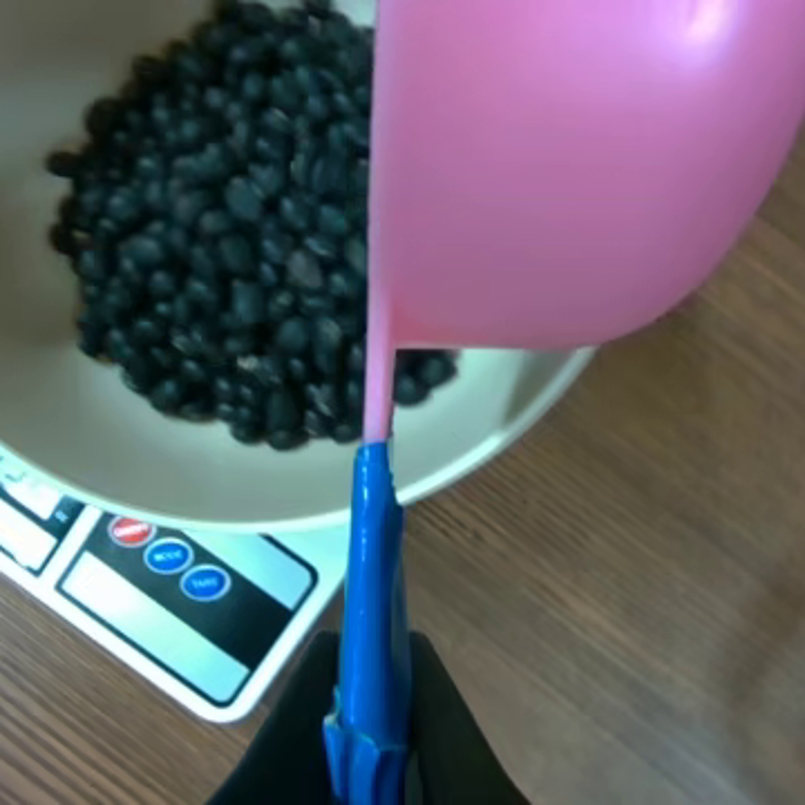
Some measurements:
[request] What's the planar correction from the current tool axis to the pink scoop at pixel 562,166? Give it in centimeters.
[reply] The sideways and vertical offset from the gripper's axis to the pink scoop at pixel 562,166 is 2.0 centimeters right and 6.2 centimeters up.
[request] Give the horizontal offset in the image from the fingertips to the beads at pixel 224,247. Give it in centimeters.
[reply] For the beads at pixel 224,247: 3.9 centimeters left.
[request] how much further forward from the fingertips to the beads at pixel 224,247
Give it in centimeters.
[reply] Still 11.5 centimeters.
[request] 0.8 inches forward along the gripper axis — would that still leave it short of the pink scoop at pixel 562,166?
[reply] no
